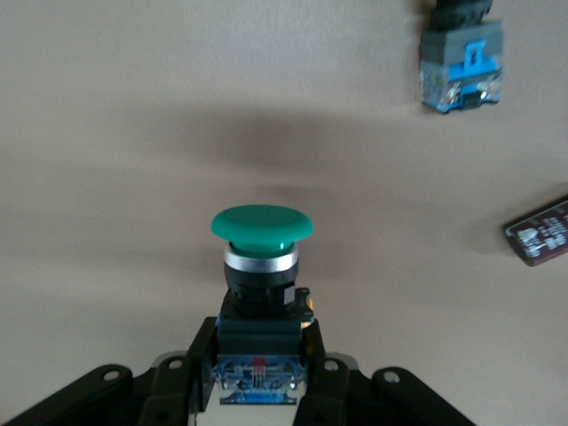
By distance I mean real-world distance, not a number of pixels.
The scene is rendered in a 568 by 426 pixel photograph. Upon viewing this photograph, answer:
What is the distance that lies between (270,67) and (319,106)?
0.122ft

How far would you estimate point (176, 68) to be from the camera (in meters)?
0.201

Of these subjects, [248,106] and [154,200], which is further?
[154,200]

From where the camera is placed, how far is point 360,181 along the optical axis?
0.747 feet

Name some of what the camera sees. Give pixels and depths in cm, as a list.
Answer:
- green button (262,226): 13.5 cm
- table (426,293): 26.3 cm

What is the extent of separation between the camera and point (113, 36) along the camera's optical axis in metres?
0.194

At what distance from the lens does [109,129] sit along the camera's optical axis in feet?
0.705

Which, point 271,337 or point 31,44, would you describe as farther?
point 31,44

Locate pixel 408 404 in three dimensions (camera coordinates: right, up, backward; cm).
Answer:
(3.5, -5.4, -9.7)

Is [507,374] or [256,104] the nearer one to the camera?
[256,104]

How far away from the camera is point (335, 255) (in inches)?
9.84

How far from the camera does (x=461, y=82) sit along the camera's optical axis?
172 millimetres

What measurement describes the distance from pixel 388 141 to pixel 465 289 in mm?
134

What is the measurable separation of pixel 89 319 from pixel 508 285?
330mm

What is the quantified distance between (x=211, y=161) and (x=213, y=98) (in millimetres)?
39

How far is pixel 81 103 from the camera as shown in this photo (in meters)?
0.209

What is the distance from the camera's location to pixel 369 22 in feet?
0.625

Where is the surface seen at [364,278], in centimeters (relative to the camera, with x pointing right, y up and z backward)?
(5.9, -4.8, -25.8)
